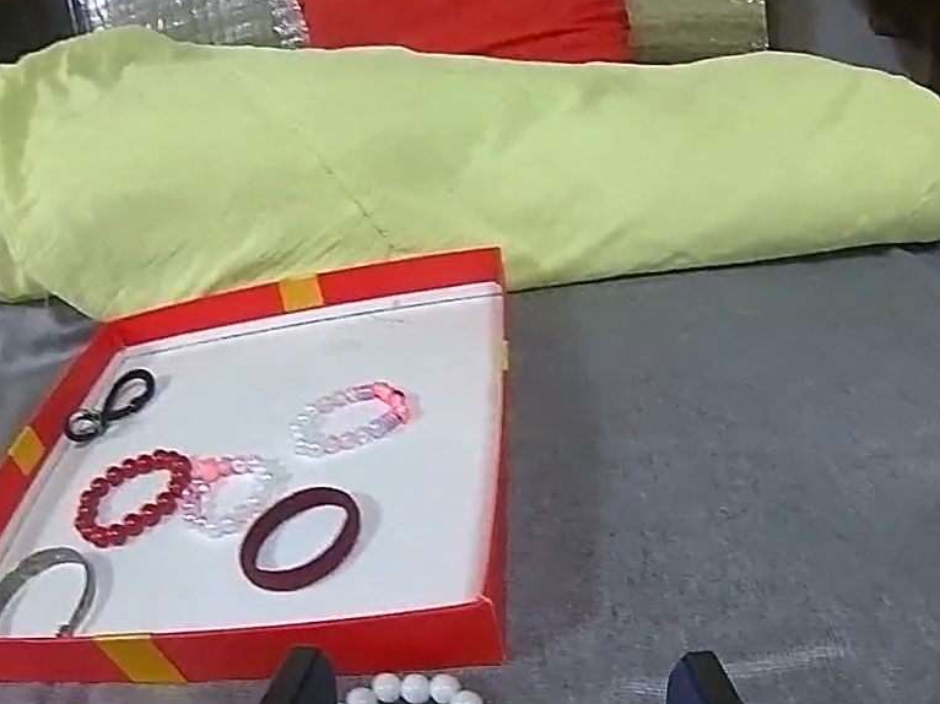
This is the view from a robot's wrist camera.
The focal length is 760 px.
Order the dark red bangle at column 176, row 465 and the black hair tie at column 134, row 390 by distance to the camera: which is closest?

The dark red bangle.

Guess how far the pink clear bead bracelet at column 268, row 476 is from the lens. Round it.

About 32 centimetres.

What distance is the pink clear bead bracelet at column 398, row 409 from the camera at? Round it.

About 35 centimetres.

